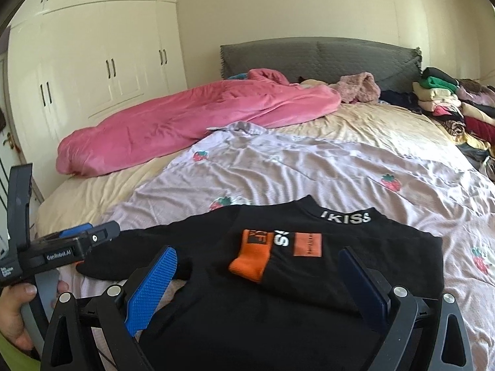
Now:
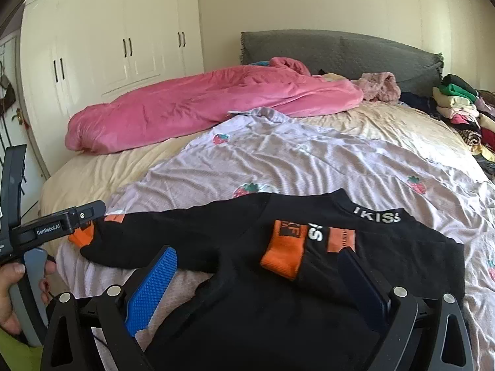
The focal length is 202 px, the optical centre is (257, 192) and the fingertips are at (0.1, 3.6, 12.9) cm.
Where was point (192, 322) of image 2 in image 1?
[171, 323]
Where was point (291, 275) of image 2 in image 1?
[256, 278]
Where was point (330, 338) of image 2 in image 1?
[294, 335]
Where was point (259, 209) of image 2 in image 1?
[230, 220]
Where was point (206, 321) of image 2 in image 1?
[183, 322]
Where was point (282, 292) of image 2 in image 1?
[249, 294]
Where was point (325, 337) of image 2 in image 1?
[289, 334]
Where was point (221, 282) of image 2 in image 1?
[195, 288]
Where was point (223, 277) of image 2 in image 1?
[196, 283]
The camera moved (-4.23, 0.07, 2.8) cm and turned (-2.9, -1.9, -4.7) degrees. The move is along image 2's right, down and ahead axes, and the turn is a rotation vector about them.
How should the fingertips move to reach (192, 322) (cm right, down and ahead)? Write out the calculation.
In image 1: (171, 323)
Lens distortion: too large to triangulate
Estimated depth: about 18.2 cm
Right of the camera: about -7.2 cm
Down from the camera: about 14.4 cm
Offset = (right, down, depth) - fingertips = (-7.2, 14.4, 18.2) - (0.1, 3.6, 12.9) = (-7.3, 10.8, 5.3) cm
Between the fingers? no
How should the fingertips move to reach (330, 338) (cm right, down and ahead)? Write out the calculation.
In image 1: (294, 335)
Lens distortion: too large to triangulate
Estimated depth: about 16.3 cm
Right of the camera: about 7.8 cm
Down from the camera: about 15.6 cm
Offset = (right, down, depth) - fingertips = (7.8, 15.6, 16.3) - (0.1, 3.6, 12.9) = (7.7, 12.0, 3.4) cm
Between the fingers? no
